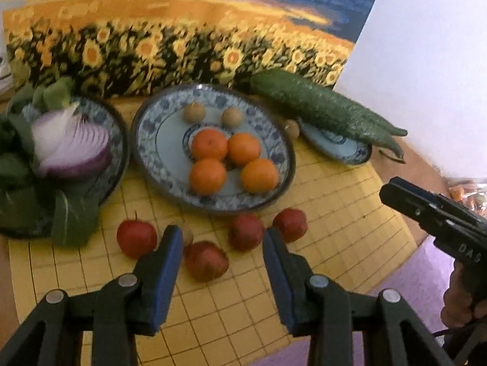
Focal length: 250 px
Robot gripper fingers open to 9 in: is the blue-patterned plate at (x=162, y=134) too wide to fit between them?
no
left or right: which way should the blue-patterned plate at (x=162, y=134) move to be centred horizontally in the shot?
right
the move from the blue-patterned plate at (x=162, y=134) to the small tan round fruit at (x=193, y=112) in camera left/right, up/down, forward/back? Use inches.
right 1.3 in, up 1.0 in, forward 0.3 in
